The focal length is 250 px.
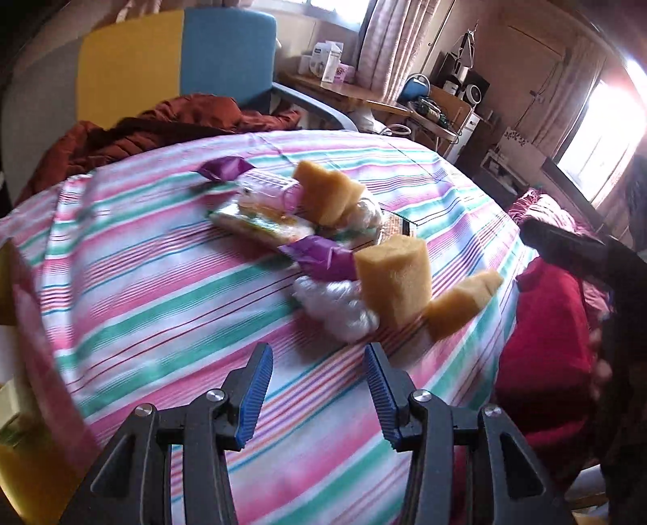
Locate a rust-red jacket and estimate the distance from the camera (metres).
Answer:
[142,125], 0.329 metres

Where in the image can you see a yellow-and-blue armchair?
(178,61)

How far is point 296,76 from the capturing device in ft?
3.024

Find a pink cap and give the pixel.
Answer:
(269, 194)

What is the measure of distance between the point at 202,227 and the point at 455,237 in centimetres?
35.3

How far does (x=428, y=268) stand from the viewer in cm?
19.6

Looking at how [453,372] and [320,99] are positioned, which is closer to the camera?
[453,372]

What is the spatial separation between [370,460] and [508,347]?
0.188 metres

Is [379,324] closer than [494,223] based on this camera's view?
Yes

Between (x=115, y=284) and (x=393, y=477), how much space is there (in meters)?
0.269

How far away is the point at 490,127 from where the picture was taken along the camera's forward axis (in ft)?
5.928

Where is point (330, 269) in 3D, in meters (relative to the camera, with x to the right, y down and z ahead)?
(0.010, -0.010, 0.189)

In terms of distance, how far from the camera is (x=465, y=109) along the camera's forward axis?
1445 mm

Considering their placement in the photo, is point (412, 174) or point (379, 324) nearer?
point (379, 324)

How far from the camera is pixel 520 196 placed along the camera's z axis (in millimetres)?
1854

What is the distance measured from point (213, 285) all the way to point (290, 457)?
143 mm

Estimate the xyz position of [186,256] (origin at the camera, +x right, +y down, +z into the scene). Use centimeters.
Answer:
(-11.9, -2.3, 20.2)

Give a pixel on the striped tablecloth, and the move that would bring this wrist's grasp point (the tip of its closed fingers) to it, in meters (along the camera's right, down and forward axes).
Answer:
(162, 283), offset (-0.130, -0.034, 0.049)

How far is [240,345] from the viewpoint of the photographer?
0.169 m

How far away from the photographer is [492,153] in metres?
1.947

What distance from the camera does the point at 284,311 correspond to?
0.643 feet
